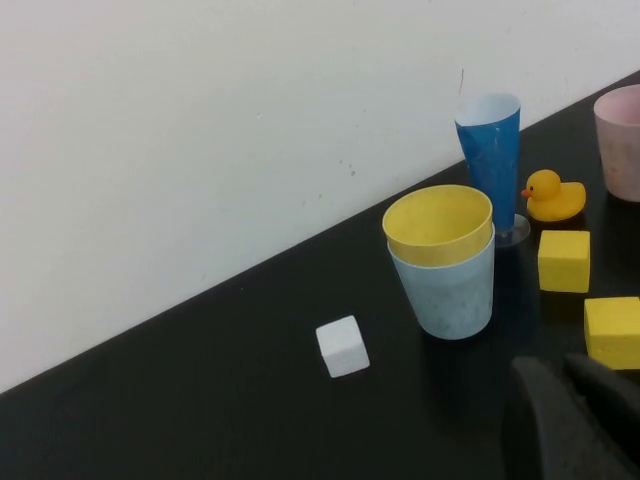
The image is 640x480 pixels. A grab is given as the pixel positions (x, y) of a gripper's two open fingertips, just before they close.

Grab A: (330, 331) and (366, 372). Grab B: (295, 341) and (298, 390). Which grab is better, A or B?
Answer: A

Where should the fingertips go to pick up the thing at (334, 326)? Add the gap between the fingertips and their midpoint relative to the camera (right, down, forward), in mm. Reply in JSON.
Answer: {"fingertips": [[312, 362], [376, 341]], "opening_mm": 57, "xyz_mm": [19, 89, 510]}

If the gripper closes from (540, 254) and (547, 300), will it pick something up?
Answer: No

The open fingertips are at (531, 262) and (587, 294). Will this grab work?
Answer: Yes

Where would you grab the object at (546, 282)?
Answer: [[530, 283], [600, 264]]

